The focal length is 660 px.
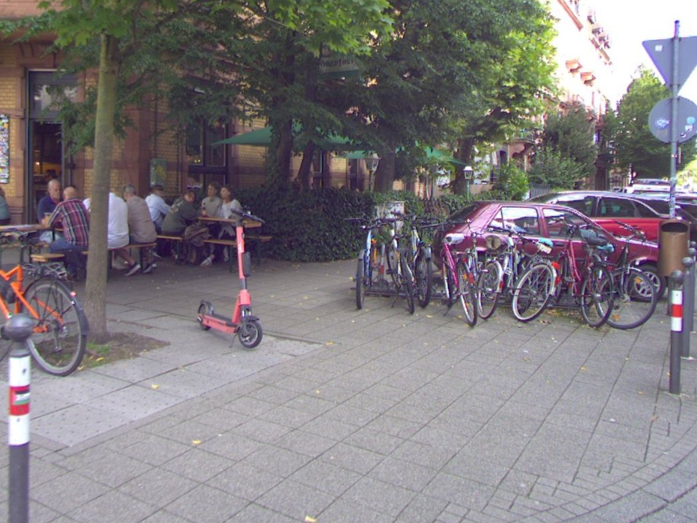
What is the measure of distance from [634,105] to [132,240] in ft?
206

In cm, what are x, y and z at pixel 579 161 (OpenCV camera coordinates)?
(1320, -564, 3963)

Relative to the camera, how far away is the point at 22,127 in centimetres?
1305

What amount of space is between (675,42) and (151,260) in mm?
7863

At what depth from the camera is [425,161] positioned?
1793cm

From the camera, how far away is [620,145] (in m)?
68.2

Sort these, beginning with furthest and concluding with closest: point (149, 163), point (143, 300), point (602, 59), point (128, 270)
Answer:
1. point (602, 59)
2. point (149, 163)
3. point (128, 270)
4. point (143, 300)

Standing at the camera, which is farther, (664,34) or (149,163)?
(149,163)

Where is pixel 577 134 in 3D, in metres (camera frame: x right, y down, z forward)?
(13.03, -7.11, 39.41)

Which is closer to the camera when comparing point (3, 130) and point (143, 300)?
point (143, 300)

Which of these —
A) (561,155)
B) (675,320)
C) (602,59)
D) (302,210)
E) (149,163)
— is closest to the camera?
(675,320)

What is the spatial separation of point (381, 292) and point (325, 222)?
374cm

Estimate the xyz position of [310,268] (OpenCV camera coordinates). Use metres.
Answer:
(-0.65, 0.11, 11.00)

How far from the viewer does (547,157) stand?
38321 mm

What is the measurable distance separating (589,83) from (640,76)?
583cm

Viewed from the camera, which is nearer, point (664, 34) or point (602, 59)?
point (664, 34)

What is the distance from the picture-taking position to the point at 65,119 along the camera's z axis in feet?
34.8

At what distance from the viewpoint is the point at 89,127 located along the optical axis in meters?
9.69

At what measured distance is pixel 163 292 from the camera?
8282mm

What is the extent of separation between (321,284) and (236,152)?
7800 mm

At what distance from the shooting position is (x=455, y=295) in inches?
309

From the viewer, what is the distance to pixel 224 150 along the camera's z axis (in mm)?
16402

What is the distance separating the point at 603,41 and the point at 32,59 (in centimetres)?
6588
